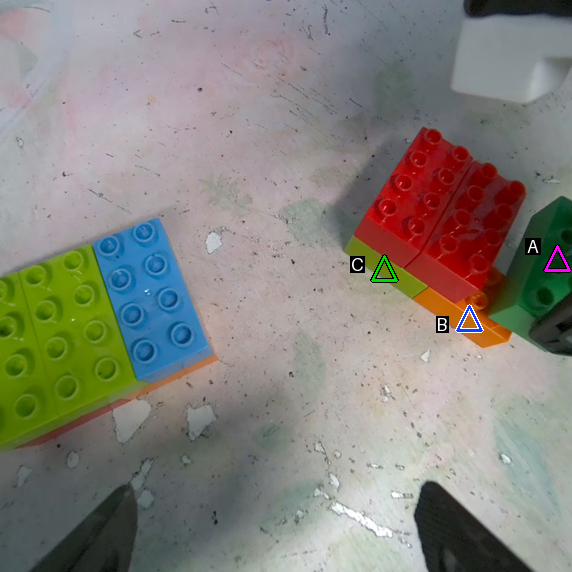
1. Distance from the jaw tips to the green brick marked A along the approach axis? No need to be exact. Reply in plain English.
Along the gripper's pointing direction, the green brick marked A lies ahead of the fingertips by 3 inches.
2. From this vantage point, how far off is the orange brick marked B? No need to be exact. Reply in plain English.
Relative to the camera, the orange brick marked B sits at a depth of 7 inches.
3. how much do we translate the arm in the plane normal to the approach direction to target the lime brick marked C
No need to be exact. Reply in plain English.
The sideways and vertical offset from the gripper's axis to the lime brick marked C is 2 inches right and 1 inch up.
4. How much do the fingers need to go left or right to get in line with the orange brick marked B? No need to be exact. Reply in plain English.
The lateral move that lines the hand up with the orange brick marked B is 4 inches right.
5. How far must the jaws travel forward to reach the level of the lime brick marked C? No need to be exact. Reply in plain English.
In the gripper's forward direction, the gap from the tips to the lime brick marked C measures 4 inches.
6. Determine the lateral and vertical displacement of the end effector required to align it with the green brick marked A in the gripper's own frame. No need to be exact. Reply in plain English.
Pointing the fingers straight at the green brick marked A calls for a shift of 5 inches right and 2 inches up.
